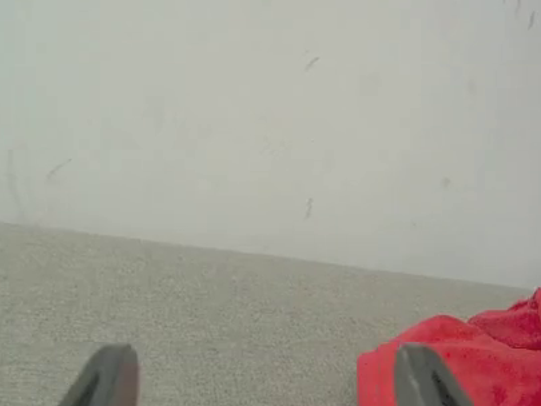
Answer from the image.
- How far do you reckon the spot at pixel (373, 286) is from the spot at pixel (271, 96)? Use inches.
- Close to 8.1 in.
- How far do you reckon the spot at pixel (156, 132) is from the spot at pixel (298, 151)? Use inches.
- Close to 4.9 in.
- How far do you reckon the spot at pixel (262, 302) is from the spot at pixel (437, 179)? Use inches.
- Close to 11.8 in.
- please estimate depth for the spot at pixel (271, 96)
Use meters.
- I'd estimate 0.586 m.
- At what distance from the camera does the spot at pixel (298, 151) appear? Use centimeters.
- Somewhere near 60.7 cm.
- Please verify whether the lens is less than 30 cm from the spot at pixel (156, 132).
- no
